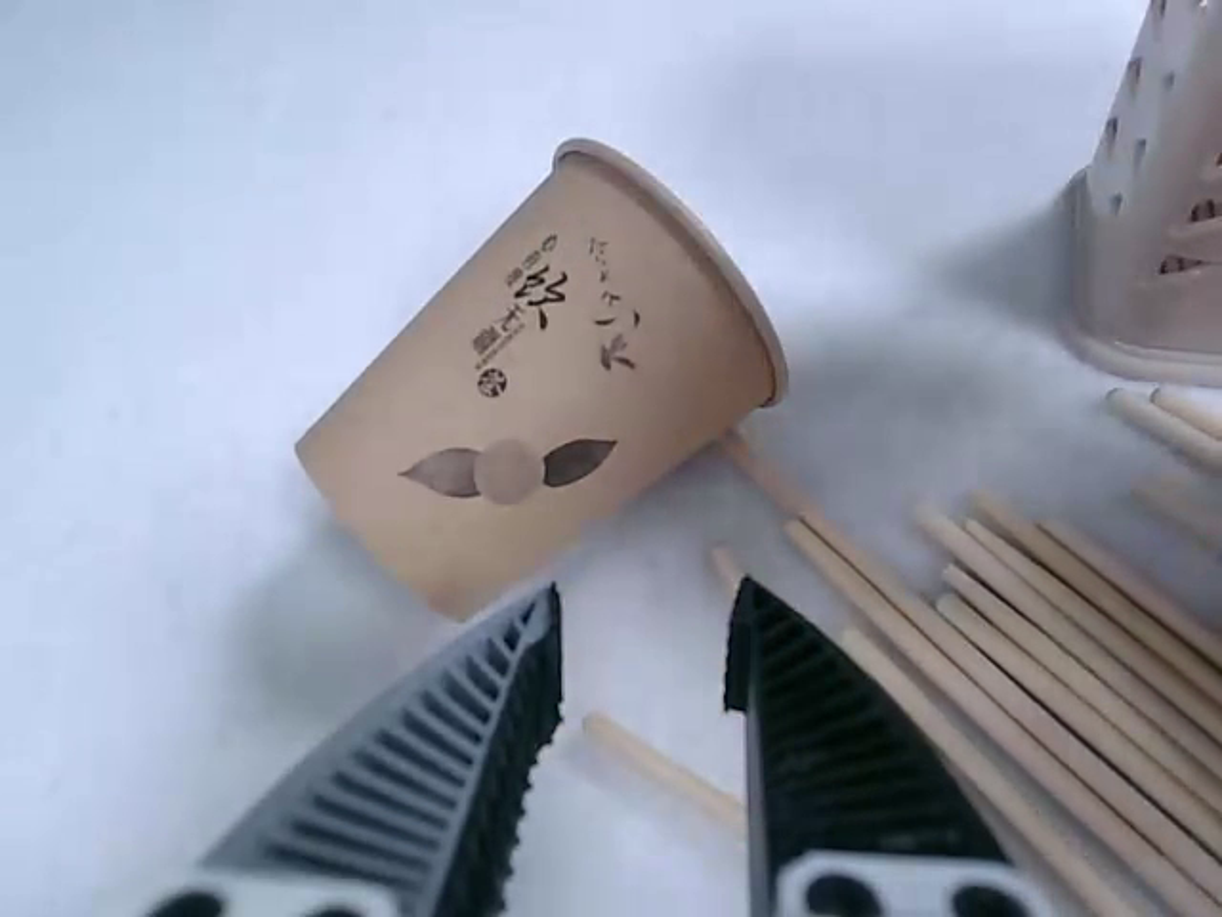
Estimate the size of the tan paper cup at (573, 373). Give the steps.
True span ~ 7.7 cm
Edges: (391, 568), (708, 231)
Span in pixels = sqrt((708 - 391)**2 + (568 - 231)**2) = 463 px
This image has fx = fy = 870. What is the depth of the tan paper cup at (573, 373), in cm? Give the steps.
Depth = focal length * true span / span in pixels = 870 * 7.7 / 463 = 14.5 cm
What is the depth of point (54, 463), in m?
0.22
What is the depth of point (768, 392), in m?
0.17
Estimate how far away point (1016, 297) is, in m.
0.20
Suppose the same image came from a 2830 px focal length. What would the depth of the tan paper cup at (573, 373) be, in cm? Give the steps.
Depth = focal length * true span / span in pixels = 2830 * 7.7 / 463 = 47.1 cm
